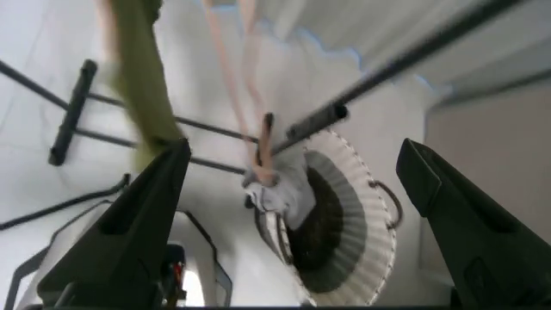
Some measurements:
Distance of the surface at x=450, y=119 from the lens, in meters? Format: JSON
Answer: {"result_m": 1.303}
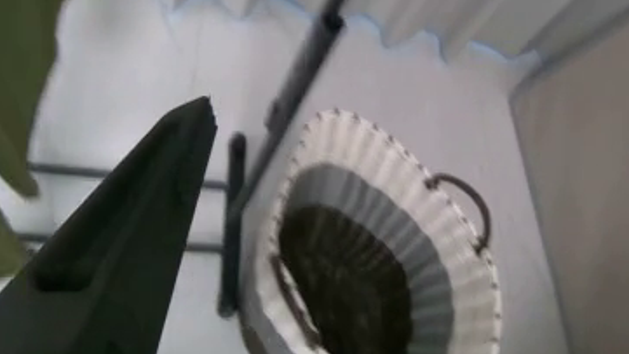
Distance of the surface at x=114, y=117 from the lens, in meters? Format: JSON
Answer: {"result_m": 1.280}
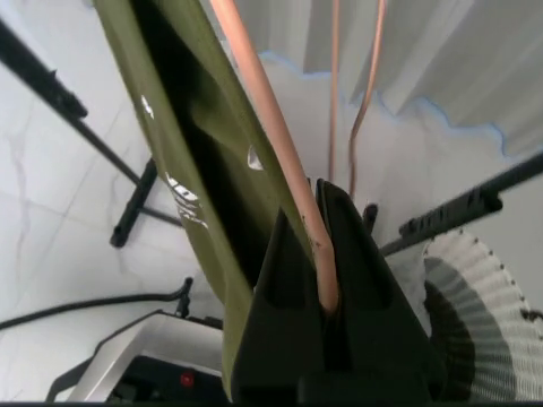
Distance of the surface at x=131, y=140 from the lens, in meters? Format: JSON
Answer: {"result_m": 1.228}
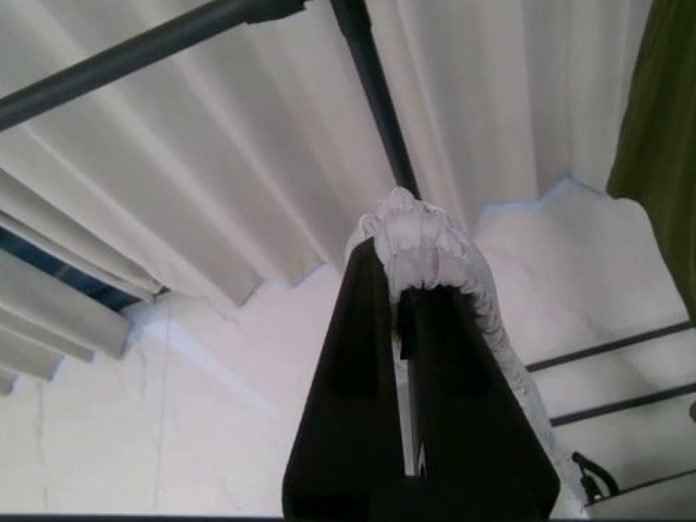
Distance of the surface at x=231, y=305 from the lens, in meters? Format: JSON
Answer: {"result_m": 1.611}
